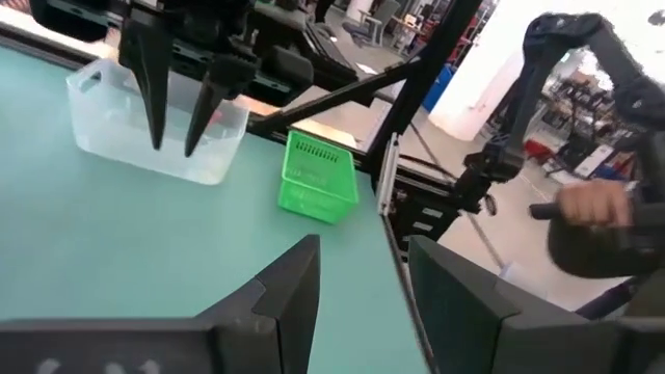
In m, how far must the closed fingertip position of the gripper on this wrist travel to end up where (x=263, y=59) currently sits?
0.211

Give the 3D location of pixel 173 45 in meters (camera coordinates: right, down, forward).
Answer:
(-0.116, -0.103, 0.237)

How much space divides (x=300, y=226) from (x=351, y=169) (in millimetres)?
144

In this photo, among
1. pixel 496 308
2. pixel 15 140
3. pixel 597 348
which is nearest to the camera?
pixel 597 348

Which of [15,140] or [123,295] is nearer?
[123,295]

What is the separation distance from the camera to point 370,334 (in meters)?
0.370

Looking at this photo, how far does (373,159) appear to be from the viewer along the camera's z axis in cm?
64.6

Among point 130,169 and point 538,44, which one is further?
point 538,44

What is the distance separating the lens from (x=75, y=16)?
216 mm

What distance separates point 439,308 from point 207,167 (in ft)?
1.332

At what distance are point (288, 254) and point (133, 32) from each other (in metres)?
0.211

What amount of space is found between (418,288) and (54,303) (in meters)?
0.303

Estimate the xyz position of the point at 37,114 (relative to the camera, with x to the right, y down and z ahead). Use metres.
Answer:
(-0.373, -0.094, 0.416)

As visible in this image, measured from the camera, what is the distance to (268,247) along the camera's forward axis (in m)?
0.408

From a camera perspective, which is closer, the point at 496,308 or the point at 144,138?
the point at 496,308

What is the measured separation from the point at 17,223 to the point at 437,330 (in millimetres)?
380

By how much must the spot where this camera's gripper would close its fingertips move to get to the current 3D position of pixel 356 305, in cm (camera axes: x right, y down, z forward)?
(1.5, 11.7, 28.5)

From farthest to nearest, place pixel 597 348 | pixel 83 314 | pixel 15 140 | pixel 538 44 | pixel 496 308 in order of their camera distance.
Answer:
1. pixel 538 44
2. pixel 15 140
3. pixel 83 314
4. pixel 496 308
5. pixel 597 348

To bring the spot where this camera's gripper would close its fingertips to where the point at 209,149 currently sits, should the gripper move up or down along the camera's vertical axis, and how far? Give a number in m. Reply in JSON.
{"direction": "up", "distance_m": 0.071}

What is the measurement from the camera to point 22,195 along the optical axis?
32.3cm

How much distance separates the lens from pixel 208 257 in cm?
36.0

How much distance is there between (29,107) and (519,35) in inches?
151.49

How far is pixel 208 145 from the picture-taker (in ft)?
1.374

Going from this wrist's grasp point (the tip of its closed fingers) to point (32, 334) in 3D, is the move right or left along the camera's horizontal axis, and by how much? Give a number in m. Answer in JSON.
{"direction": "left", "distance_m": 0.042}

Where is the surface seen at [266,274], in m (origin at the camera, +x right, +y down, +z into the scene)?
(-0.015, 0.019, 0.075)

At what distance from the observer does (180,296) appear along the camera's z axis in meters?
0.312

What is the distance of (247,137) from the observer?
0.589 m
